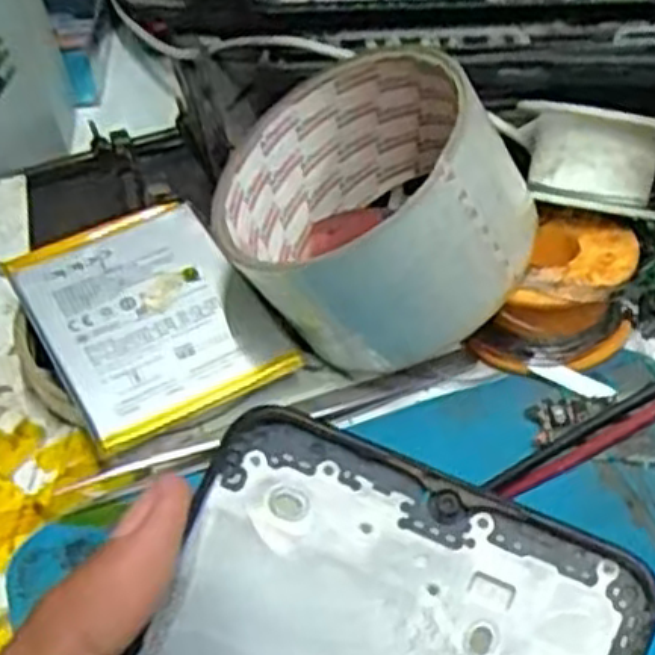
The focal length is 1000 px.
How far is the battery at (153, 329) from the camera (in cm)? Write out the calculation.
Edges: (54, 371), (245, 280)
Actual size ≈ 6.6 cm
Apparent size = √((245 - 54)² + (371 - 280)²) = 212 px
Distance = focal length · actual size / apparent size = 1000 · 6.6 / 212 = 31.1 cm
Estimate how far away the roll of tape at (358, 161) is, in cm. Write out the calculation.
Edges: (284, 98), (490, 320)
Actual size ≈ 9.0 cm
Apparent size = √((490 - 284)² + (320 - 98)²) = 303 px
Distance = focal length · actual size / apparent size = 1000 · 9.0 / 303 = 29.7 cm
